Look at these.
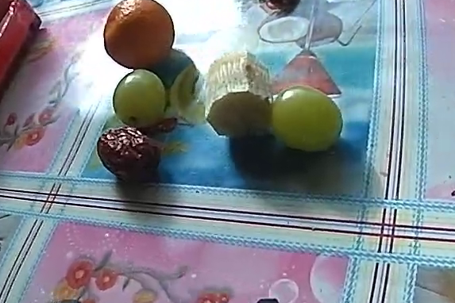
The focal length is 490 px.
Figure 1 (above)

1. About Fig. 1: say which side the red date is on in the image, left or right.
left
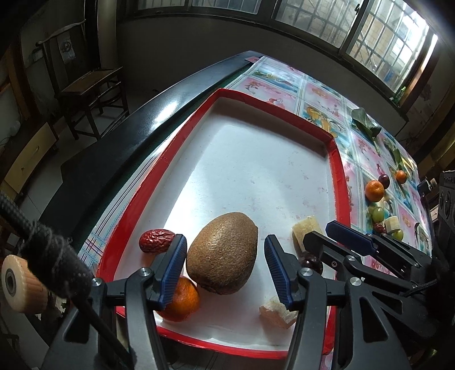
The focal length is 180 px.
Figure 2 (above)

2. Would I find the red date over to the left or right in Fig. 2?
left
